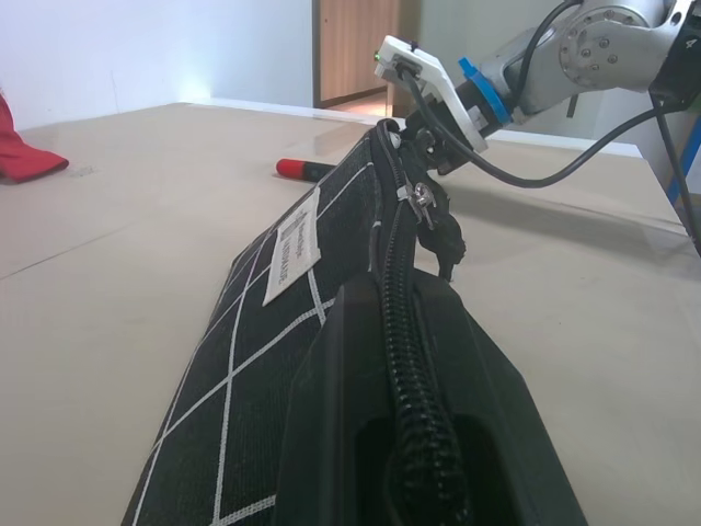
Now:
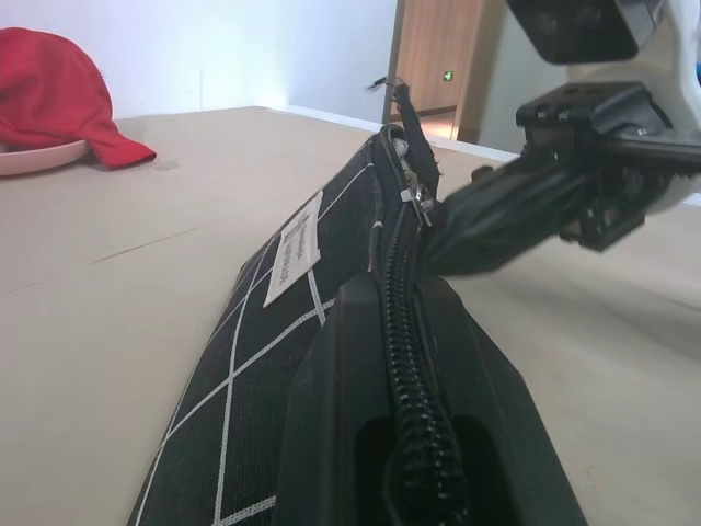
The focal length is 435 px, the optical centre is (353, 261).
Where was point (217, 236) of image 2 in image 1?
[141, 236]
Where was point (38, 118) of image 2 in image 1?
out of view
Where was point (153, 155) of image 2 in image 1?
[66, 162]
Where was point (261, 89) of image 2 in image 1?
[180, 84]
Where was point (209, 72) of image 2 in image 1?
[121, 71]
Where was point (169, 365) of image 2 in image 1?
[95, 374]
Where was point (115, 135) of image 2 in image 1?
[19, 146]
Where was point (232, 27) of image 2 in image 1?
[139, 21]
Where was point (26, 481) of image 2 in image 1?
out of view
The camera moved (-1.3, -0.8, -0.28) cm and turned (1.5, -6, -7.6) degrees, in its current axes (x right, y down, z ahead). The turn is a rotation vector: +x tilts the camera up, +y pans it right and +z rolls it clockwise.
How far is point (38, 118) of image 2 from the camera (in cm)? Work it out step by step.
Same point in image 1: out of view, so can't triangulate
Depth by eye ≈ 40.2 cm
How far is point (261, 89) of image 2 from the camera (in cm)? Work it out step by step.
Same point in image 1: (180, 84)
Lens distortion: small
Without the rotation = (180, 84) rotated by (-1.5, 6, 7.6) degrees = (255, 85)
Disparity in x = 255 - 261 = -6 px, too small to triangulate
Depth by eye ≈ 91.4 cm
